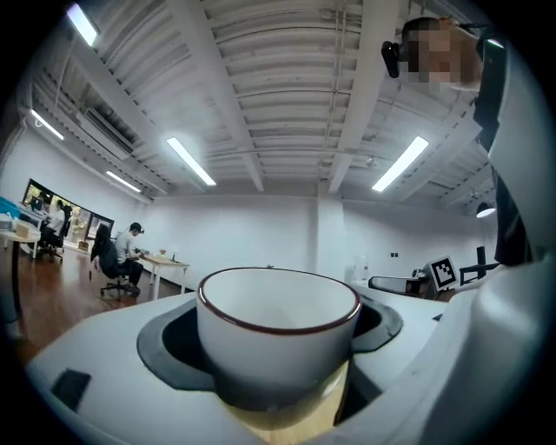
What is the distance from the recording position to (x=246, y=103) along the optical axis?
4.522ft

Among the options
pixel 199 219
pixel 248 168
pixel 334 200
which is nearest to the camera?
pixel 248 168

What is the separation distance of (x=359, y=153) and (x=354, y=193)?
1408 millimetres

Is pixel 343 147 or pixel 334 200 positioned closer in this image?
pixel 343 147

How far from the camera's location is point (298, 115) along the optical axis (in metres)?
1.493

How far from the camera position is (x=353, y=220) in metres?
2.594

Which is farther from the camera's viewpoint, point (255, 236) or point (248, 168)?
point (255, 236)

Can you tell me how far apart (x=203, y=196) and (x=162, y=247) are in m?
1.840

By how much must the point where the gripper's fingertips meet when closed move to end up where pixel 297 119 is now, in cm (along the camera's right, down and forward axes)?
(28.3, -147.8, 144.9)

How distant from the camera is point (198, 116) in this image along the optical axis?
4.934 ft

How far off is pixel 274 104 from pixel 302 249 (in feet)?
8.115

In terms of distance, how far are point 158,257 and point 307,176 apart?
11.399 ft

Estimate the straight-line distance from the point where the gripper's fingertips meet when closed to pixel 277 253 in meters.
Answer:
2.577

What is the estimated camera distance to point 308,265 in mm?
2486

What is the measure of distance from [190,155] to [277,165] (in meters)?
1.578

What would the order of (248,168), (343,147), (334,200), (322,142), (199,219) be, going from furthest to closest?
(199,219) > (334,200) > (248,168) > (322,142) > (343,147)

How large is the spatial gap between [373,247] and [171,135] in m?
4.532

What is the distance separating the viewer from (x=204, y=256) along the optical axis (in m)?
2.757

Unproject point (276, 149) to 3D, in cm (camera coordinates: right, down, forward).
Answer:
(0.1, -98.7, 168.4)

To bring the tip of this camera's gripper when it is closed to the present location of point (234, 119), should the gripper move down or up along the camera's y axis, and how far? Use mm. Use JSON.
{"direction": "up", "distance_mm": 1332}

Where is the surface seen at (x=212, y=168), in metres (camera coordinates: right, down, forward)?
(-1.468, -1.221, 2.724)

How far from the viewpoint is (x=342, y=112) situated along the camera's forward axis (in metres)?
1.333

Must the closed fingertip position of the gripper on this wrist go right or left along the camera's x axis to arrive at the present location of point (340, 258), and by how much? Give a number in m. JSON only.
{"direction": "right", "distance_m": 1.198}

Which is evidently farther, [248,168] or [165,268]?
[165,268]

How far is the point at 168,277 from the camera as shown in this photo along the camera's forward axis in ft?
8.811

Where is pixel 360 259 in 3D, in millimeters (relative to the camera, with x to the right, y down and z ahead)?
(1498, 684, 2091)

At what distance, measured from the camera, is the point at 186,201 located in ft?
10.763
